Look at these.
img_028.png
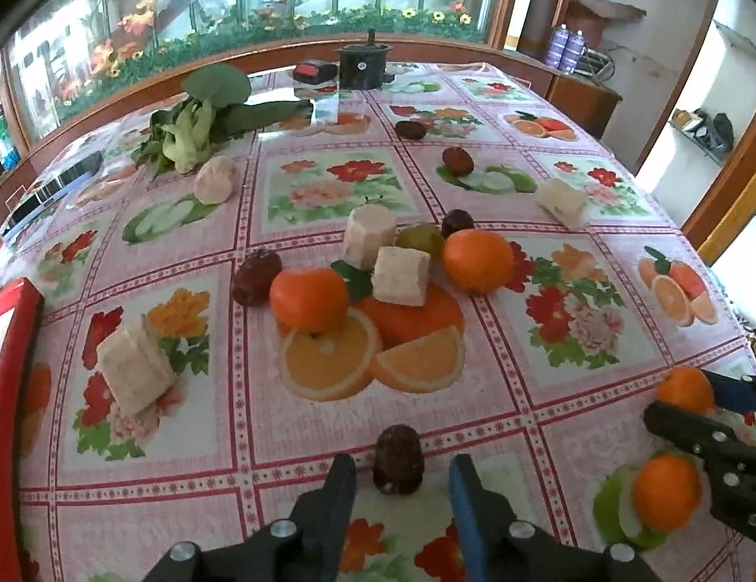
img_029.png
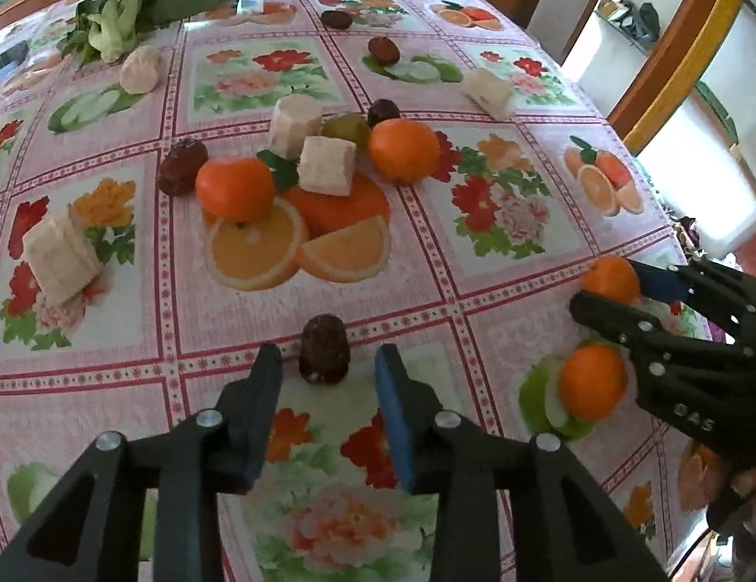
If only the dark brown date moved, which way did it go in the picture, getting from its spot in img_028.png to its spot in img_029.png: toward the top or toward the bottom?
toward the top
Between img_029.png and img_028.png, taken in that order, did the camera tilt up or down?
up
